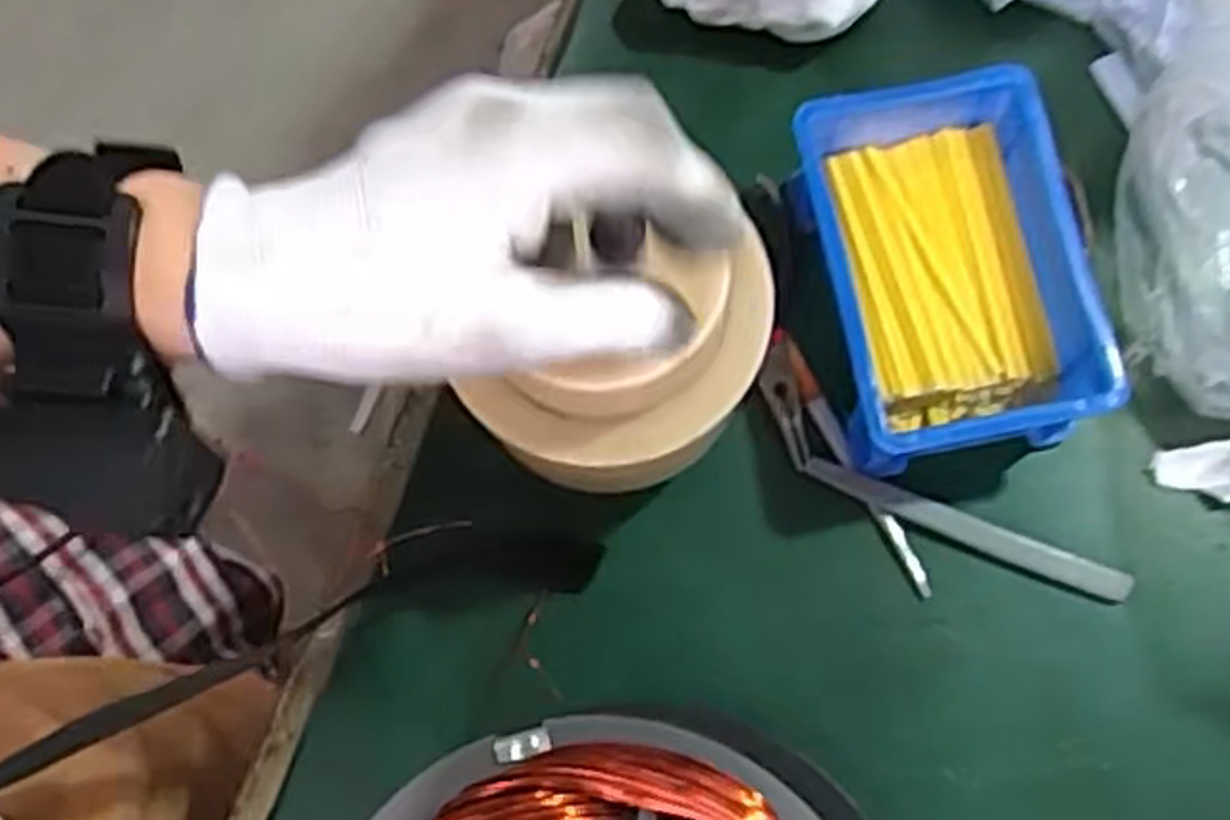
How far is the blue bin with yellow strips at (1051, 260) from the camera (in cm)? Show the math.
Edge pixels: (957, 73), (1035, 447)
True span ≈ 15.3 cm
Span in pixels = √((1035 - 957)² + (447 - 73)²) = 382 px
Focal length ≈ 1180 px
Depth = focal length · true span / span in pixels = 1180 · 15.3 / 382 = 47.3 cm
